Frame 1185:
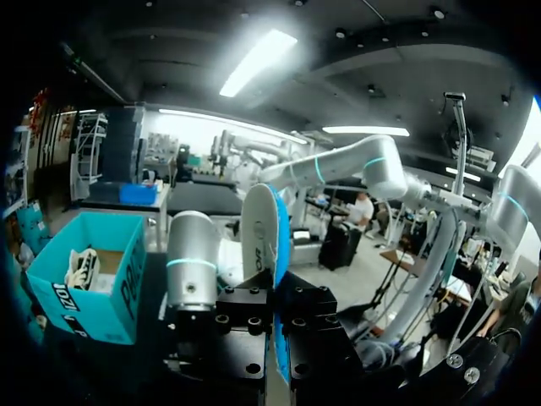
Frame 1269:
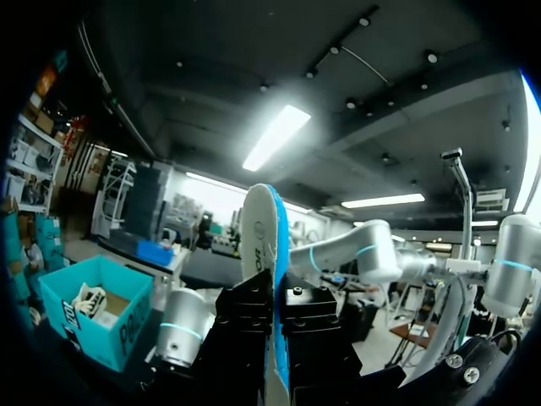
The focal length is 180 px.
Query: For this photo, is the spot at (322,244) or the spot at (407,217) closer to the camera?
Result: Closer: the spot at (322,244)
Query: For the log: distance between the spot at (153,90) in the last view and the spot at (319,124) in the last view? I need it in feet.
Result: I'd say 9.7 ft.
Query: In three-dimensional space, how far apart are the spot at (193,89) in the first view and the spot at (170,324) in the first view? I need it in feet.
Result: roughly 15.6 ft
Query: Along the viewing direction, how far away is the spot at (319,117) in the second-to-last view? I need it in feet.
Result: Looks like 13.9 ft.
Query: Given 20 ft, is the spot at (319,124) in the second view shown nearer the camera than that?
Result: Yes
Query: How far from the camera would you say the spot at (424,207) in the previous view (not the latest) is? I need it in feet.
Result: About 1.8 ft from the camera.
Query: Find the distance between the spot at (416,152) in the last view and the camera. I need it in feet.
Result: I'd estimate 7.1 ft.
